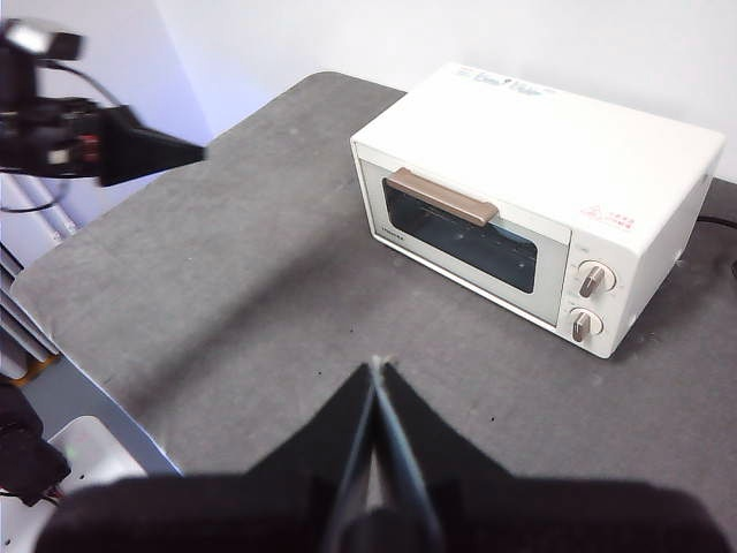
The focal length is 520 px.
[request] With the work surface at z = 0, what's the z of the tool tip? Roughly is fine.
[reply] 446 mm
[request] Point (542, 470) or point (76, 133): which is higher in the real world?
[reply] point (76, 133)
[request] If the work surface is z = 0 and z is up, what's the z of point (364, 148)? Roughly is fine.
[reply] 192 mm
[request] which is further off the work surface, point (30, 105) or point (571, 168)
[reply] point (30, 105)
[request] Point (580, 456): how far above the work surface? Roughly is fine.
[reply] 0 mm
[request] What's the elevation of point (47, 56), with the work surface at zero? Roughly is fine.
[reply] 398 mm
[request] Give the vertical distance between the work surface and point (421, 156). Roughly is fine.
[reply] 204 mm
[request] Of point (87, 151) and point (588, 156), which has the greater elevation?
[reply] point (87, 151)
